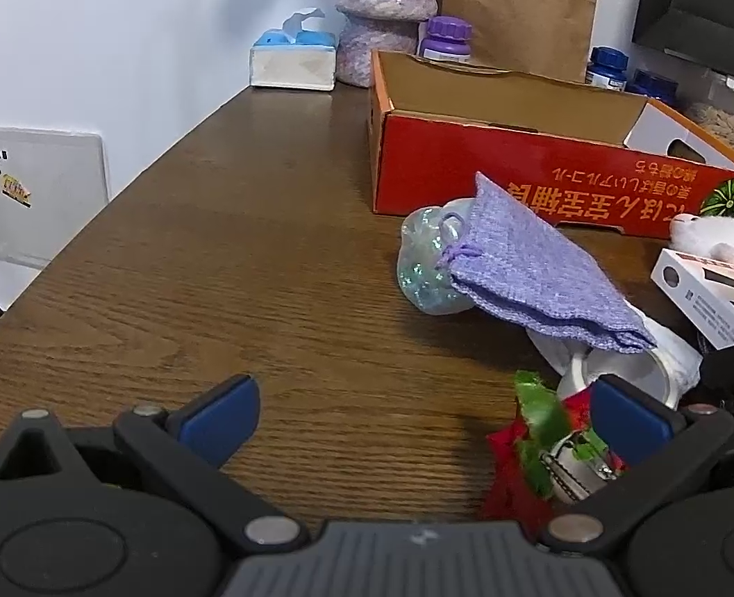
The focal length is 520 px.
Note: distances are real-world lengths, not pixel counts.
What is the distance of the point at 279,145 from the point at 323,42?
21.6cm

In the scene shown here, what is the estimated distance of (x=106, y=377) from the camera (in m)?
0.211

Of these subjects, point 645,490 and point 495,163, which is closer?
point 645,490

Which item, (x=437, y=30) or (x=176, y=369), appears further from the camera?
(x=437, y=30)

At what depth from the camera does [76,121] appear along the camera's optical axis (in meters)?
0.820

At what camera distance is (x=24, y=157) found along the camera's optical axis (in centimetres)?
86.6

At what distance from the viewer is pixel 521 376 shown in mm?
169

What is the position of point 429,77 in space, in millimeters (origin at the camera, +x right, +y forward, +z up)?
(62, 503, 229)

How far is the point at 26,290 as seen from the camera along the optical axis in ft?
0.818

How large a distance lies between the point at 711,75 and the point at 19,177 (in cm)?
126.1

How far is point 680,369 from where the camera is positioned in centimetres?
22.8

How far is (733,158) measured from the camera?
37.3 cm

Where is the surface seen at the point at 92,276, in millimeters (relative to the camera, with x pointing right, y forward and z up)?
(-157, 266, 9)

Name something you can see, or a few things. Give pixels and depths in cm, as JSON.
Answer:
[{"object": "small red-and-green ornament", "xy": [541, 448], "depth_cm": 15.8}, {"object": "brown wooden desk", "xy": [221, 274], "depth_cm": 28.0}]

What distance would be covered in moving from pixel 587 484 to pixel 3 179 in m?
1.186

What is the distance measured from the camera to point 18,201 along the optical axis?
932 mm

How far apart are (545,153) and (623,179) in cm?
6.7
